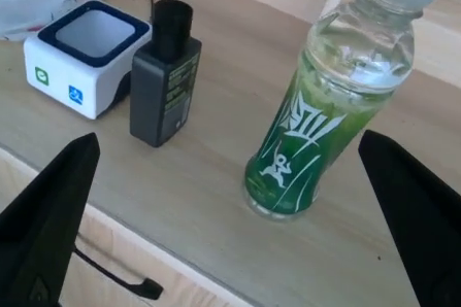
Swinging the camera right or left would put the white barcode scanner closer to the centre of view. Which is it? -> left
Is the claim 'the white barcode scanner is not on the right side of the photo' correct? -> yes
In a horizontally mirrored copy of this shot, the small dark bottle seen at (165,60) sits on which side of the green bottle seen at (358,53), left or right? -> right
For the small dark bottle seen at (165,60) to have a smaller x coordinate than the green bottle seen at (358,53), which way must the x-axis increase across the image: right or left? -> right
